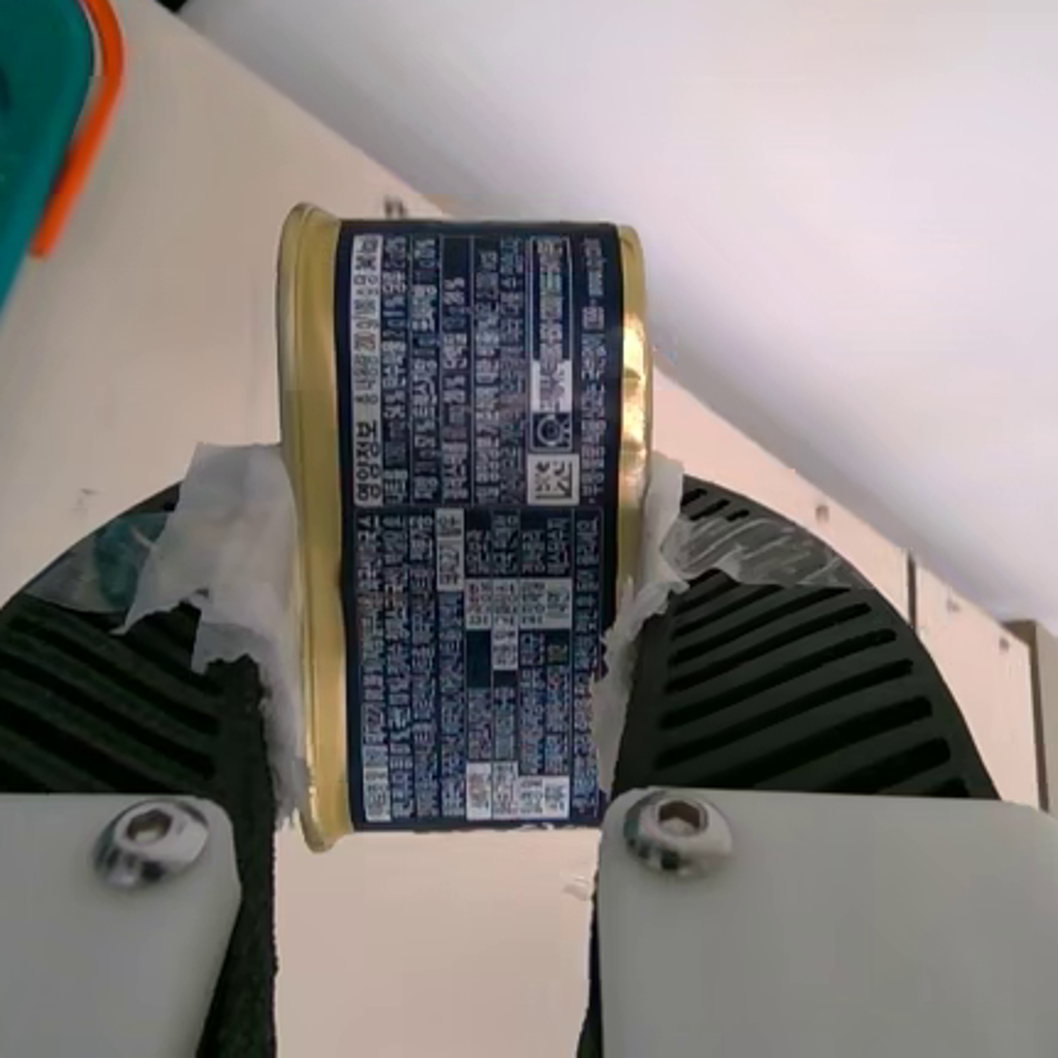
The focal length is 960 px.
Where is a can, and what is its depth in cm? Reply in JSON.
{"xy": [462, 359], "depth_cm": 11.6}
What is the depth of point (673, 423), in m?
0.633
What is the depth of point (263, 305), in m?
0.420
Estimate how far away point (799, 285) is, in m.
0.636
